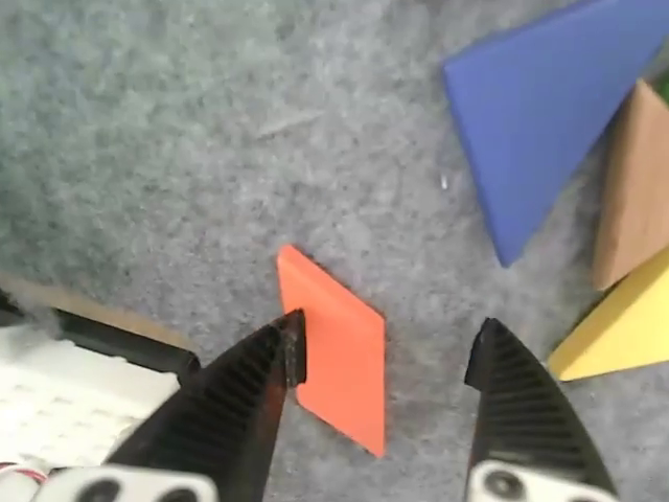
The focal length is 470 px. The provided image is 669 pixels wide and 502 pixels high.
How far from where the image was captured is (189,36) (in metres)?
0.096

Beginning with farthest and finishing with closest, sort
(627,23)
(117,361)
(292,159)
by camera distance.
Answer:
(117,361)
(292,159)
(627,23)

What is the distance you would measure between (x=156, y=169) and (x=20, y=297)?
0.058m

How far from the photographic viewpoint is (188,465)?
78 millimetres

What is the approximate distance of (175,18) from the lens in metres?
0.094

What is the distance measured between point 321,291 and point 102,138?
0.061 metres

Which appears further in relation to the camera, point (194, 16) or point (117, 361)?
point (117, 361)

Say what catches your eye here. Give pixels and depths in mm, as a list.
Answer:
- orange parallelogram [340, 366]: 128 mm

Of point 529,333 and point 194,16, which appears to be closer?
point 194,16

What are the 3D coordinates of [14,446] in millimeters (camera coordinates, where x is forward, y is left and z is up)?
(139, 98, -58)

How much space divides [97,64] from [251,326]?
0.240 ft

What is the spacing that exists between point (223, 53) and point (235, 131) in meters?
0.016

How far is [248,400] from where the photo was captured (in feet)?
0.306

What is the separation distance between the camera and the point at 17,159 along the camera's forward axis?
4.36 inches

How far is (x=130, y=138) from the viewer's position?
107 mm

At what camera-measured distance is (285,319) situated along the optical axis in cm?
11.8

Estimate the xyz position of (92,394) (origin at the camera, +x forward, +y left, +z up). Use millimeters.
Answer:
(129, 69, -39)

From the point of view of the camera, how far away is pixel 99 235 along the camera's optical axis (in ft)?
0.393
